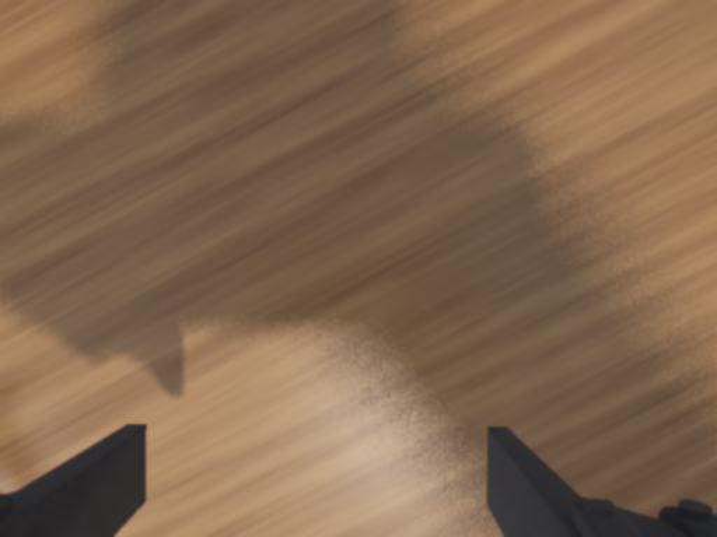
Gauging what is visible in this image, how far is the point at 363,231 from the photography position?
0.178 m

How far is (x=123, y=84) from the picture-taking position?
0.180m

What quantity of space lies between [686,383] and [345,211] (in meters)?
0.132

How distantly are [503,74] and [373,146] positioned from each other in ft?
0.168

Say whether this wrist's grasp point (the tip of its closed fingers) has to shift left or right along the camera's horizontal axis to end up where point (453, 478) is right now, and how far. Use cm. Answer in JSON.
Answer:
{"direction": "right", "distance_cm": 4.4}

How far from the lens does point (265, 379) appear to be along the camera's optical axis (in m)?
0.179

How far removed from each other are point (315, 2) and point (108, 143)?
0.088m

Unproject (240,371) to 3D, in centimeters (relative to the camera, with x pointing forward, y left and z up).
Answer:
(18.0, 4.2, -3.6)

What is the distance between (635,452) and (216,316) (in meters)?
0.153

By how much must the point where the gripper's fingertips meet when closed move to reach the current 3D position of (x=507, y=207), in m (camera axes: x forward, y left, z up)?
(0.047, -0.062, 0.071)

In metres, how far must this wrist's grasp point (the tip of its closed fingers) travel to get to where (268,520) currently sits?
0.067

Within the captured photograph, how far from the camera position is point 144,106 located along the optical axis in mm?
180

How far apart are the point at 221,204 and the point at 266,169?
20 millimetres

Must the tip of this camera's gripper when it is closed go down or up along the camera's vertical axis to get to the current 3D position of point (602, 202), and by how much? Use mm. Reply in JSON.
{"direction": "up", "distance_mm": 73}

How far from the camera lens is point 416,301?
0.178m

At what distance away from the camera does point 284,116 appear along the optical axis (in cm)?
17.9

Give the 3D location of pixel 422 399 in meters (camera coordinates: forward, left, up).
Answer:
(0.178, -0.022, -0.046)

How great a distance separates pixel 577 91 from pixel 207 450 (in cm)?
18.0

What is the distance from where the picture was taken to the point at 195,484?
0.180 metres

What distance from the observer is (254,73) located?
179 mm

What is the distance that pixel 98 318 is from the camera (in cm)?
18.1

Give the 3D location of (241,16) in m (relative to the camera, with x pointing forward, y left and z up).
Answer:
(0.179, 0.041, 0.089)
